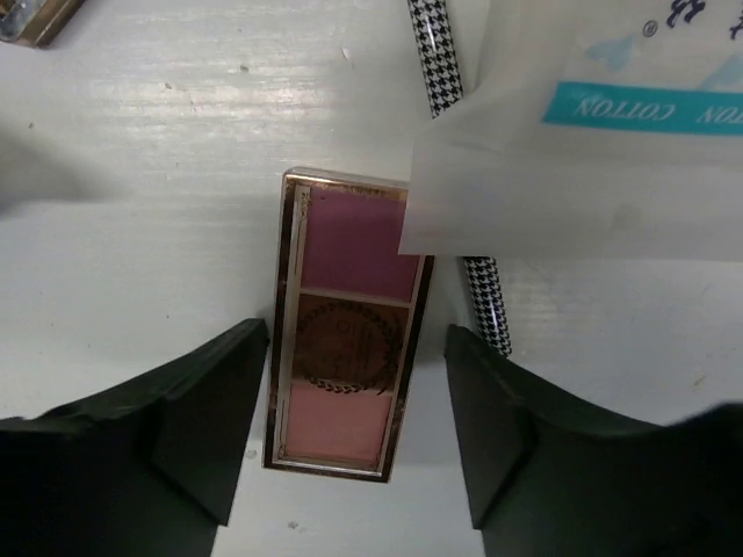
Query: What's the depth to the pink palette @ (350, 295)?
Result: about 14 centimetres
